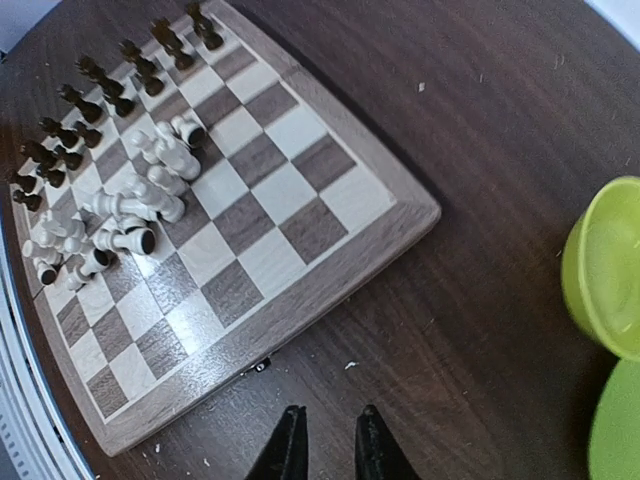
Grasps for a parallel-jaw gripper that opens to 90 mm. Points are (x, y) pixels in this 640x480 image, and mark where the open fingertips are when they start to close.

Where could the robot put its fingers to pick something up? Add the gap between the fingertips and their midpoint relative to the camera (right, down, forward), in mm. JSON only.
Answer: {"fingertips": [[103, 125], [143, 88]], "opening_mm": 46, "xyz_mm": [-165, -106, 230]}

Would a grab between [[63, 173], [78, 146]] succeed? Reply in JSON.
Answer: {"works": true}

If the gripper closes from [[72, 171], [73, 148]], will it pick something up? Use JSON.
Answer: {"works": true}

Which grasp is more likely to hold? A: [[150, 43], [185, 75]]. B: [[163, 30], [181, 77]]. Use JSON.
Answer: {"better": "B", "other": "blocked"}

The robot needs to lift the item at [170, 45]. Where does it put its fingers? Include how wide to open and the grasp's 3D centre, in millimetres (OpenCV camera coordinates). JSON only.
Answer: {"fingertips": [[157, 56], [187, 41]], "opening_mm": 29, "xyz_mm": [-128, -158, 234]}

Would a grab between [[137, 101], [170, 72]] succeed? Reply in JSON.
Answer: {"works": true}

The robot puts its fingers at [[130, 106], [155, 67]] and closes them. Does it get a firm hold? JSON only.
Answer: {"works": false, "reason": "blocked"}

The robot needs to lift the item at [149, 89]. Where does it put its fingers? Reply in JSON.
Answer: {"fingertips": [[140, 109], [167, 69]]}

